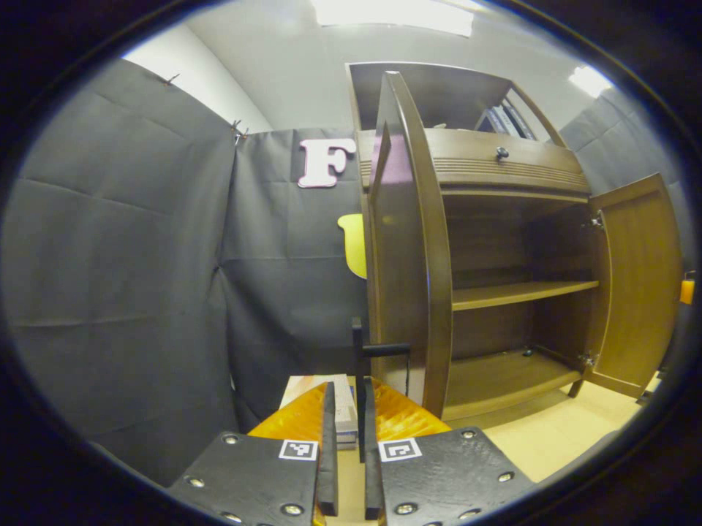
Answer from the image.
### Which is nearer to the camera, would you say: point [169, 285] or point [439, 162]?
point [439, 162]

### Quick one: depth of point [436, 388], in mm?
107

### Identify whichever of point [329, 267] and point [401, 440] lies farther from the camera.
point [329, 267]

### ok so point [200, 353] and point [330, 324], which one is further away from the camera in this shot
point [330, 324]

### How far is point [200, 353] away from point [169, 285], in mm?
312

